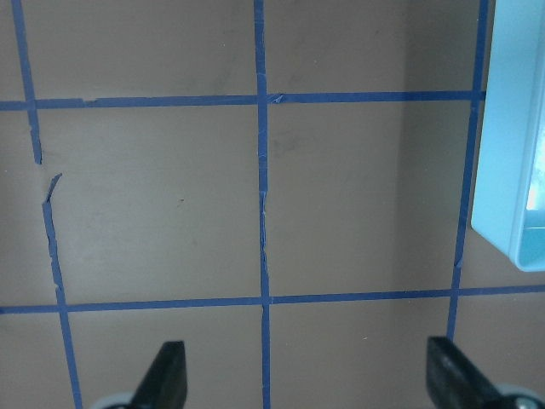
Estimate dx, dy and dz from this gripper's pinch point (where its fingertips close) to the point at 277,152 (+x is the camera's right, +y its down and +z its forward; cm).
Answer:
(-0.9, -11.7, 28.4)

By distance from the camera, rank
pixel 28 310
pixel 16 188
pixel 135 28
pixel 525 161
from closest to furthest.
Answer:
1. pixel 525 161
2. pixel 135 28
3. pixel 16 188
4. pixel 28 310

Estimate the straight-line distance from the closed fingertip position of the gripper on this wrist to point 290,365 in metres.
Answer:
0.387

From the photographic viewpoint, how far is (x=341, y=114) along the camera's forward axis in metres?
0.437

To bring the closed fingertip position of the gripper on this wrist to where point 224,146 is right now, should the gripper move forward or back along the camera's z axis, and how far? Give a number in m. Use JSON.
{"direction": "forward", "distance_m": 0.280}

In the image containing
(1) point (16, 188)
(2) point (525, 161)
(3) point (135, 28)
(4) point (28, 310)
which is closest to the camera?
(2) point (525, 161)

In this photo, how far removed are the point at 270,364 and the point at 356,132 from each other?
0.312m

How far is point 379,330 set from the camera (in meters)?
0.508

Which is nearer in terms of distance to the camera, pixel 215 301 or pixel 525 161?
pixel 525 161

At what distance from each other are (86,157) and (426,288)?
43.1 centimetres

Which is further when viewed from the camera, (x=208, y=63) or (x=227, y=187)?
(x=227, y=187)

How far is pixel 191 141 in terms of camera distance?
0.437 metres

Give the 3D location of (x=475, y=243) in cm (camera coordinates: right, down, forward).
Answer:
(24.6, 4.7, 48.4)

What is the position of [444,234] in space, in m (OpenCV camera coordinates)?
(0.206, 0.036, 0.479)

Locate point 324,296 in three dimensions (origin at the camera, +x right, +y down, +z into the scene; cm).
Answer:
(6.3, 11.4, 49.3)

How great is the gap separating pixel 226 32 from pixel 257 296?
304mm

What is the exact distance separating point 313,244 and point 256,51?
22.7cm

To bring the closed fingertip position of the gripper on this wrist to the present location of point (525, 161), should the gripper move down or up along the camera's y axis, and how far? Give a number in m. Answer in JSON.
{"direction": "up", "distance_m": 0.098}

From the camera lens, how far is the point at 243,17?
408 millimetres

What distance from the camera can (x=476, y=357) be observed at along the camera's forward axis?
52.6 centimetres

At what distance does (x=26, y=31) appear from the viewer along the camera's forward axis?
0.402m

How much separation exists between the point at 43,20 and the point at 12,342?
0.382 metres

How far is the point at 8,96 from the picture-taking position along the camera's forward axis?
1.367 feet

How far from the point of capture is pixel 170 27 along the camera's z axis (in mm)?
407

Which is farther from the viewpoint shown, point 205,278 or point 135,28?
point 205,278

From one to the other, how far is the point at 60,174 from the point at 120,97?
11.0cm

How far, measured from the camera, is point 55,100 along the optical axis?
42.0cm
